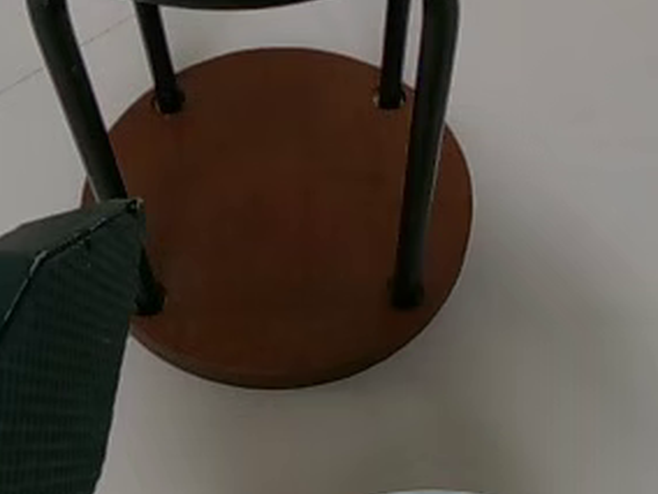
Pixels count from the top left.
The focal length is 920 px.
Tell me how far into the scene pixel (237, 156) sits, measured from the camera.
[A] 41.6 centimetres [B] 25.9 centimetres [C] 16.1 centimetres [D] 66.8 centimetres
[B] 25.9 centimetres
Tell me how far into the scene pixel (478, 413) sits, measured from the camera.
[A] 22.8 centimetres [B] 44.3 centimetres
[A] 22.8 centimetres
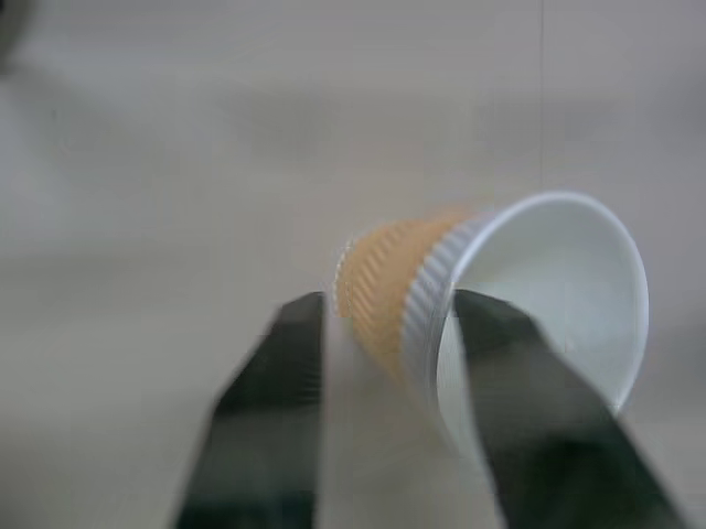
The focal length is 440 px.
Tell me how far into the scene pixel (356, 222) sits, measured from the camera.
[A] 18.7 centimetres [B] 9.4 centimetres
[A] 18.7 centimetres
Tell me how far into the scene pixel (482, 313) sits, measured from the camera.
[A] 8.5 centimetres [B] 1.0 centimetres [C] 4.1 centimetres [D] 2.0 centimetres
[A] 8.5 centimetres
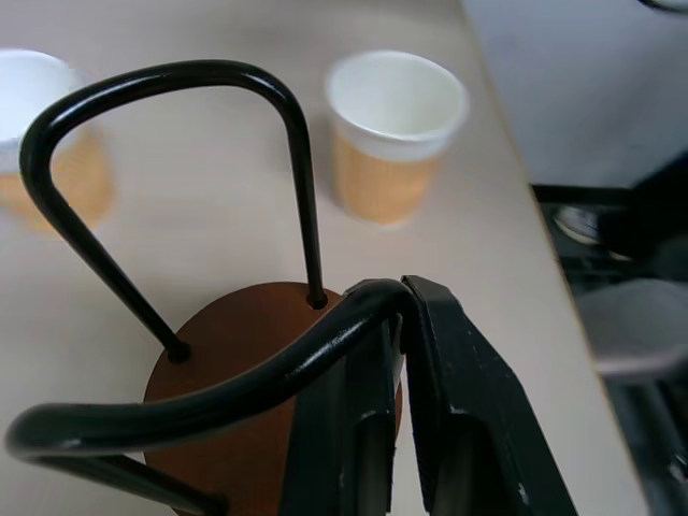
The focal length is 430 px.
Tell me how far into the scene pixel (357, 194) sits, measured from the camera.
[A] 26.7 centimetres [B] 120.5 centimetres [C] 56.7 centimetres [D] 256.0 centimetres
[A] 26.7 centimetres
Tell me how far into the scene pixel (109, 221) sits, measured from the camera.
[A] 27.0 centimetres [B] 105.0 centimetres [C] 53.3 centimetres
[A] 27.0 centimetres
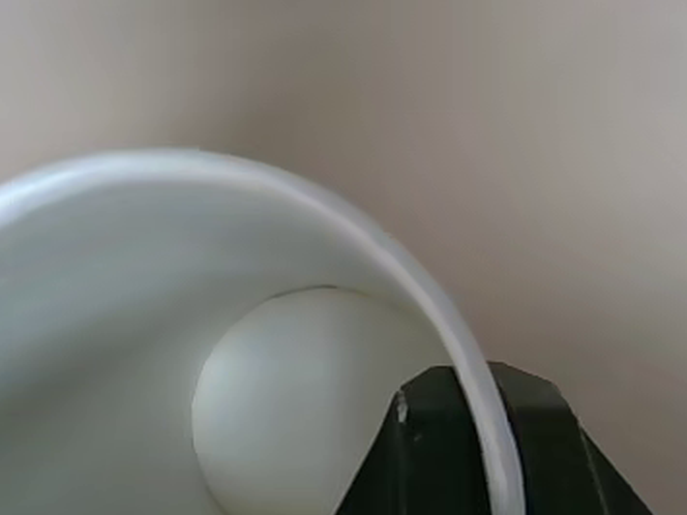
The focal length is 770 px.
Tell me how far into the scene pixel (130, 173) sits, measured from the camera.
[A] 6.7 centimetres [B] 1.7 centimetres [C] 3.4 centimetres [D] 0.9 centimetres
[A] 6.7 centimetres
Tell me how far into the scene pixel (471, 475) sits, measured from the camera.
[A] 6.5 centimetres [B] 9.5 centimetres
[A] 6.5 centimetres
